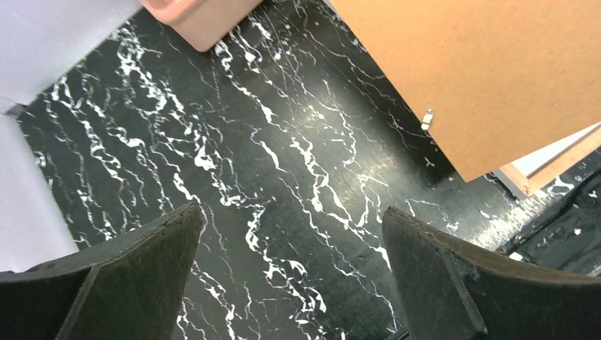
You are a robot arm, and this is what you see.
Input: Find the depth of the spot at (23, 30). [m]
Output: 0.521 m.
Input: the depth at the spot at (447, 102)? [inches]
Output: 11.6 in.
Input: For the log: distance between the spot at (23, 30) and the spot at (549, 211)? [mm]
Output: 842 mm.
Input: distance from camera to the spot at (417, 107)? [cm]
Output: 31.4 cm.
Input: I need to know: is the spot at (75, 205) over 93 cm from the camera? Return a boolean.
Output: False
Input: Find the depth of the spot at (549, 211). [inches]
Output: 14.4 in.
